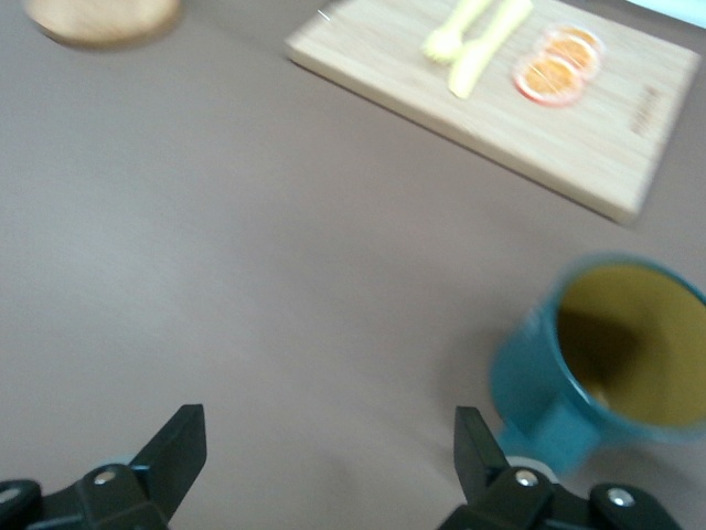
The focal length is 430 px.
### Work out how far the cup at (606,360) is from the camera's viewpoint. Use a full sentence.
In camera coordinates, the cup at (606,360) has a depth of 0.256 m.

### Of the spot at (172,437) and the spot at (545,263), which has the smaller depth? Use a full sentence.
Comparing the spot at (172,437) and the spot at (545,263), the smaller distance from the camera belongs to the spot at (172,437).

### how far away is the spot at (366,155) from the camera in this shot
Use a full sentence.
The spot at (366,155) appears at a camera distance of 0.352 m.

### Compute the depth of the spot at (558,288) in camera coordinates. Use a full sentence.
The camera is separated from the spot at (558,288) by 0.197 m.

